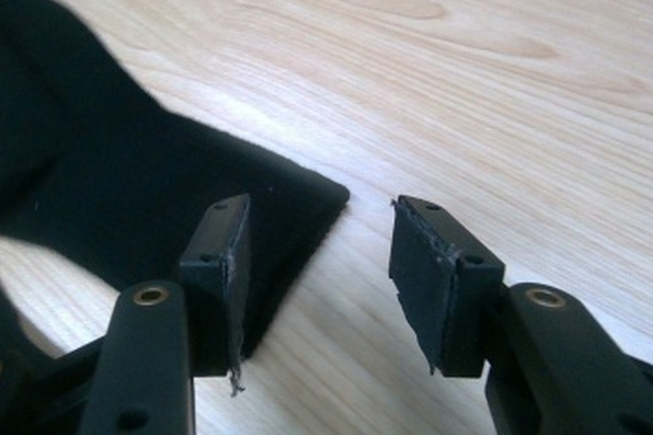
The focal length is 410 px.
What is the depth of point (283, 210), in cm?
15.0
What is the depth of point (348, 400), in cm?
12.5
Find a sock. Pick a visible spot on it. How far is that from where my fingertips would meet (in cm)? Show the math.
Where the fingertips would meet: at (314, 235), depth: about 11.2 cm
Sock: at (95, 179), depth: about 16.8 cm
Forward = object depth - fingertip depth = 16.8 - 11.2 = 5.6 cm
Right of the fingertips: about -8.6 cm
Down from the fingertips: about -2.0 cm
Straight-line distance = sqrt(forward^2 + right^2 + down^2) = sqrt(5.6^2 + (-8.6)^2 + (-2.0)^2) = 10.5 cm
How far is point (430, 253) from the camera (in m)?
0.080
